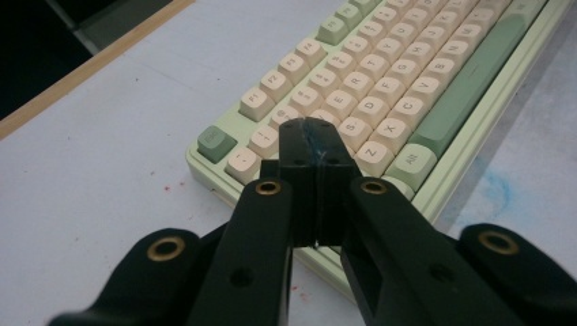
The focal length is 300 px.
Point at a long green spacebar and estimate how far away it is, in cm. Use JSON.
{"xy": [433, 135], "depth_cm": 15.3}
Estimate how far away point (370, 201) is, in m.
0.071
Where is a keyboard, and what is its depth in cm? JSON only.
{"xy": [407, 69], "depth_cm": 18.1}
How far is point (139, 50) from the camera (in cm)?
35.6
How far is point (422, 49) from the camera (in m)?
0.189
